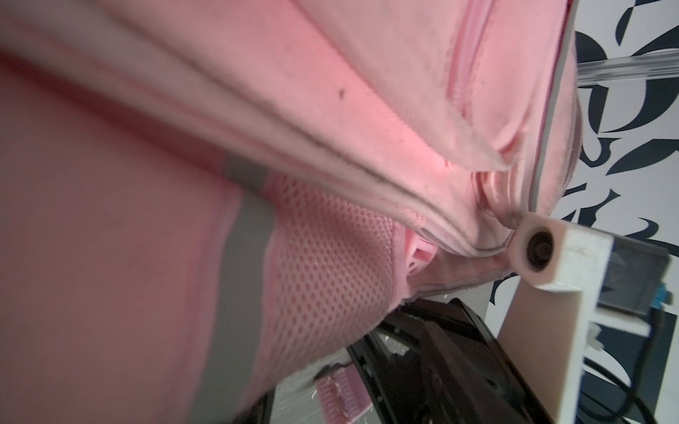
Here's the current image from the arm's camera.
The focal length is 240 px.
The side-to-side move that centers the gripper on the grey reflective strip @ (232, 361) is 0.024 m left.
